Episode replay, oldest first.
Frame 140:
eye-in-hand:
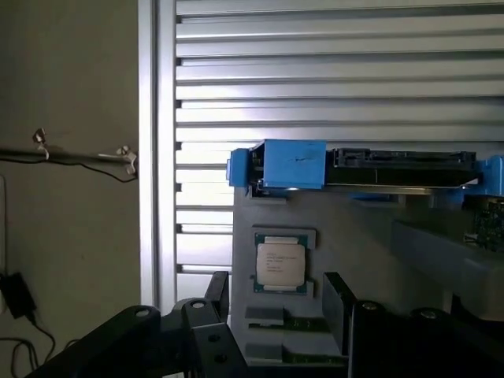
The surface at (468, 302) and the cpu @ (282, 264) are 146 millimetres apart.
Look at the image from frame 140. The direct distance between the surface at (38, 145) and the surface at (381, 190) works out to 1402 millimetres.
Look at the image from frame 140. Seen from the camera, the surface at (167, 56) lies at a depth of 295 millimetres.
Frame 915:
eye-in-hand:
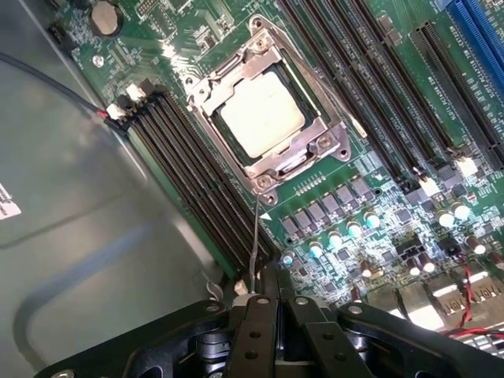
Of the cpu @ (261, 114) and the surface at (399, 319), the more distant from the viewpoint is the cpu @ (261, 114).
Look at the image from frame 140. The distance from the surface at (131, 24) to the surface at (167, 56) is 1041 millimetres.
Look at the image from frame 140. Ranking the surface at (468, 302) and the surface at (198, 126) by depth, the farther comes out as the surface at (198, 126).
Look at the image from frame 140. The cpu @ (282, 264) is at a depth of 274 millimetres.
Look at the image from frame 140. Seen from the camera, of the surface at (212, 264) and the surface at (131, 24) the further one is the surface at (131, 24).
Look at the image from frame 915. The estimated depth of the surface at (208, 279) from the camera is 224 millimetres.
